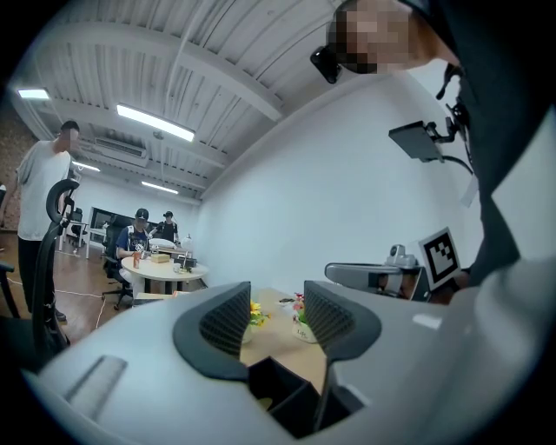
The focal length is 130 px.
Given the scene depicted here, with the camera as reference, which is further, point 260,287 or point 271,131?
point 271,131

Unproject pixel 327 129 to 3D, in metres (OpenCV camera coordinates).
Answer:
(0.493, -0.923, 1.116)

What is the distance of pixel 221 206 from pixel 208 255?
47.34 inches

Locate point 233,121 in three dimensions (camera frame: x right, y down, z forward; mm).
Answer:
(-803, -1785, 1949)

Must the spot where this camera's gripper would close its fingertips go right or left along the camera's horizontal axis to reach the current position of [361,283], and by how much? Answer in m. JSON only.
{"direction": "right", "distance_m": 0.094}

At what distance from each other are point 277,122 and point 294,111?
0.340 metres

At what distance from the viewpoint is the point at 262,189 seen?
170.1cm

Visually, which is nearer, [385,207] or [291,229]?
[385,207]

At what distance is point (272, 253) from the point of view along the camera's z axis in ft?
4.350

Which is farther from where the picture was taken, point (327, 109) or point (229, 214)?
point (229, 214)

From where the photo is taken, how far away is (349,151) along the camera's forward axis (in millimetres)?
918

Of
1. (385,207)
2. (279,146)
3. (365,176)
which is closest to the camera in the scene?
(385,207)

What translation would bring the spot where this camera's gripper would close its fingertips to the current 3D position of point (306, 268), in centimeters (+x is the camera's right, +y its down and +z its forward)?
(22.0, 33.3, 90.4)

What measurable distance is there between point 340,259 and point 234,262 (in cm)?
150.2

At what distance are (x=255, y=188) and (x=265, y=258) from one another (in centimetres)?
100.9

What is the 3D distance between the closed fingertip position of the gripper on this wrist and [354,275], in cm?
9.4

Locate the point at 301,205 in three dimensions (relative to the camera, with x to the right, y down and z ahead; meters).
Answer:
(0.212, -0.139, 1.191)

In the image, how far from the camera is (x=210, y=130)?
7.004 feet

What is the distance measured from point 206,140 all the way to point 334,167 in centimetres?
277.8

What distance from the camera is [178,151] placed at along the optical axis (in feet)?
8.879

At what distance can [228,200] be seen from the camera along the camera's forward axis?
8.272 feet

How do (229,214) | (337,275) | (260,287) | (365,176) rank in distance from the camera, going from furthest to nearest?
1. (229,214)
2. (260,287)
3. (365,176)
4. (337,275)

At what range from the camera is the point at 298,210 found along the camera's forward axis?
120.2 centimetres

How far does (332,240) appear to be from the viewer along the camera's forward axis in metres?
0.911

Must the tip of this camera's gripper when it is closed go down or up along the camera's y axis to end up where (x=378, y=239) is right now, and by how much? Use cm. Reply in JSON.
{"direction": "down", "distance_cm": 6.4}

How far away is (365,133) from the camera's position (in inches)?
32.63

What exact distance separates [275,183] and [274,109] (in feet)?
3.356
